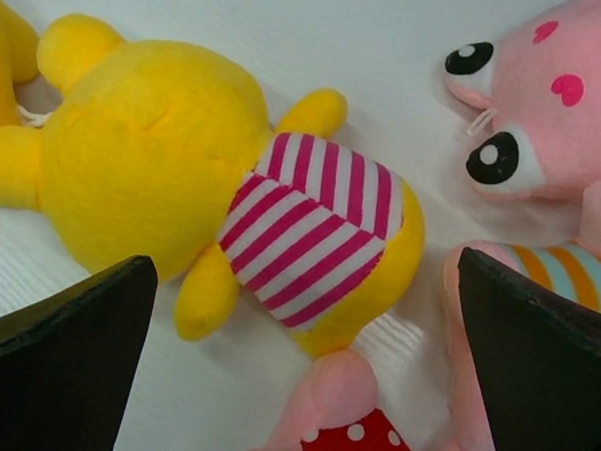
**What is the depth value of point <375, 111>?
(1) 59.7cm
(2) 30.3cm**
2

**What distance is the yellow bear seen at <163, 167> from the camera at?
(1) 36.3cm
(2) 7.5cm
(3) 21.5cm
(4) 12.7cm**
3

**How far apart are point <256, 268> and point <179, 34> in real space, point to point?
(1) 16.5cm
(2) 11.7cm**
1

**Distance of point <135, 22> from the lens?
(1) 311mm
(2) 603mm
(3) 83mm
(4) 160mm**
1

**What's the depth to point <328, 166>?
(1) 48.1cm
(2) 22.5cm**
2

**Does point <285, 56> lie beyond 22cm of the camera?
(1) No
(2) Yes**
2

